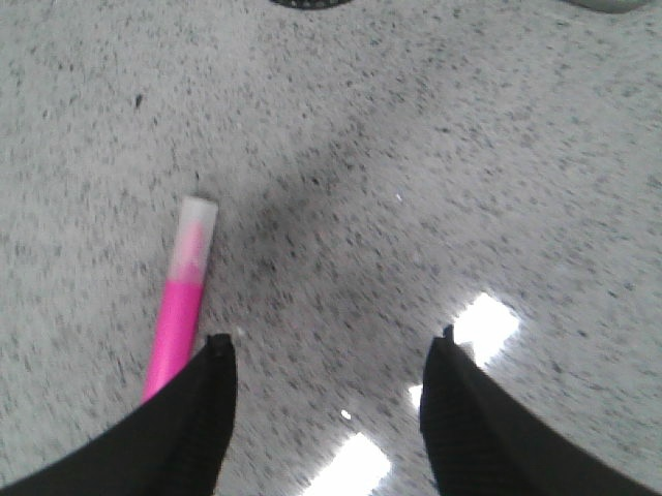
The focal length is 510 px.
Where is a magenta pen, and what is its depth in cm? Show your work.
Position in the image: (181, 308)
Endpoints: (163, 297), (200, 304)
Apparent size = √((200 − 163)² + (304 − 297)²) = 38 px
True size ≈ 1.6 cm
Distance from the camera = focal length × true size ÷ apparent size = 510 × 1.6 ÷ 38 = 21.5 cm
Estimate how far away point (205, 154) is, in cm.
23.3
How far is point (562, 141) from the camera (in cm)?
22.0
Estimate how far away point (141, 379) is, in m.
0.225
